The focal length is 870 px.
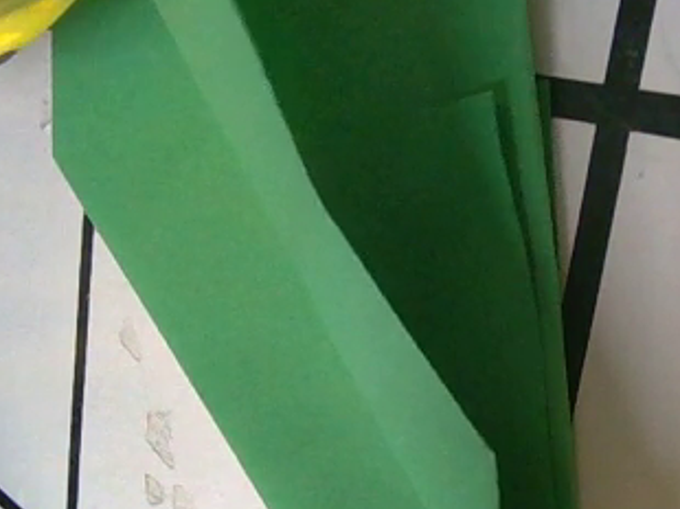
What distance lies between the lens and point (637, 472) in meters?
0.083

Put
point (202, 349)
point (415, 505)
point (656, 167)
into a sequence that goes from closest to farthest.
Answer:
point (656, 167), point (415, 505), point (202, 349)

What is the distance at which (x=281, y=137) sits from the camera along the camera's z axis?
0.099 m

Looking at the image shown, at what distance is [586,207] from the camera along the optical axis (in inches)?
3.39

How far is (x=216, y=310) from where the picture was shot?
130mm

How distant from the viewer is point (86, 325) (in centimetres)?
16.4

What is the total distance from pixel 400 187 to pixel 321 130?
0.42 inches

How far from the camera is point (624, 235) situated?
0.272ft

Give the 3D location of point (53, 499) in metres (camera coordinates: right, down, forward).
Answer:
(-0.056, 0.048, 0.177)

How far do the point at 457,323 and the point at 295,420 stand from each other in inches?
1.43

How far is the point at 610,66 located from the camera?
83 millimetres

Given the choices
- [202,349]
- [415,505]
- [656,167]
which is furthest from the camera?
[202,349]

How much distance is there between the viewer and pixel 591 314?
8.6cm

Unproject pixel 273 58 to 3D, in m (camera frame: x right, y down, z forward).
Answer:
(-0.007, -0.021, 0.096)

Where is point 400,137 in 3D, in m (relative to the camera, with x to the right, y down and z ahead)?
(0.007, -0.013, 0.094)

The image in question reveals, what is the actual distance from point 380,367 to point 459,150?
0.091 feet

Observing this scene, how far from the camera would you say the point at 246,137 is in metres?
0.108

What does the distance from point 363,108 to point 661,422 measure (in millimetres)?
45

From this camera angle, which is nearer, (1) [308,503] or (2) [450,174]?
(2) [450,174]

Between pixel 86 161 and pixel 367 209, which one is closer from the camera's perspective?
pixel 367 209

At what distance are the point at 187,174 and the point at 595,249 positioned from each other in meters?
0.067
